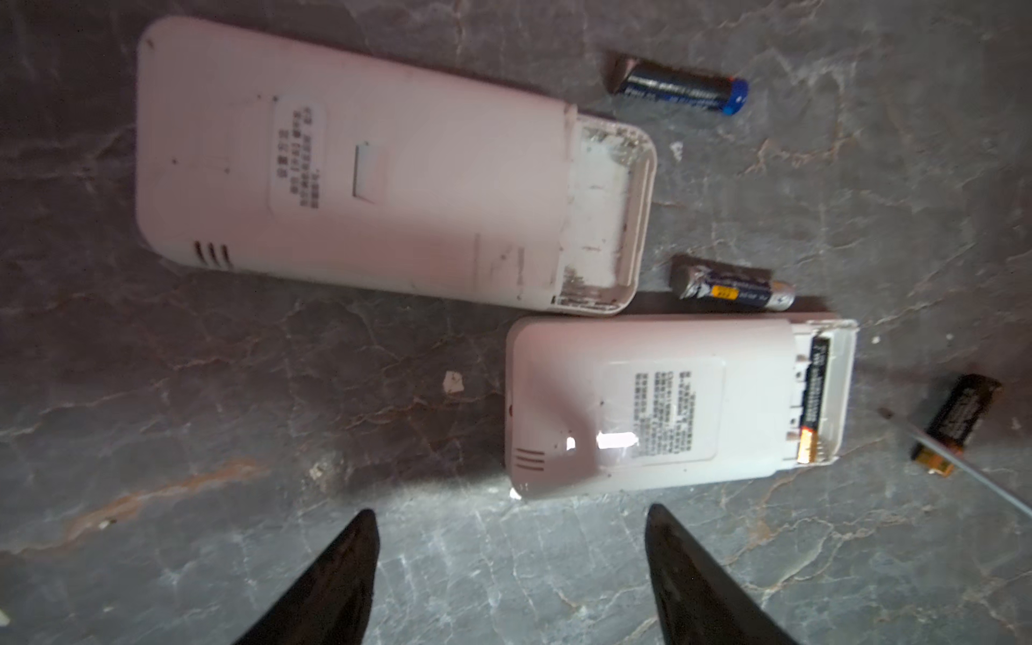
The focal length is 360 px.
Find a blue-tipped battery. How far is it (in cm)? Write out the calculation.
Position in the image: (643, 79)
Edge pixels: (613, 73), (745, 98)
Apparent span = √((745 - 613)² + (98 - 73)²) = 134 px
True span ≈ 4.3 cm
Distance = focal length × true span / apparent span = 360 × 4.3 / 134 = 11.6 cm
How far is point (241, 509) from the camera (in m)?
0.111
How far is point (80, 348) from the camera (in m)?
0.099
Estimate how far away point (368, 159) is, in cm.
9.1
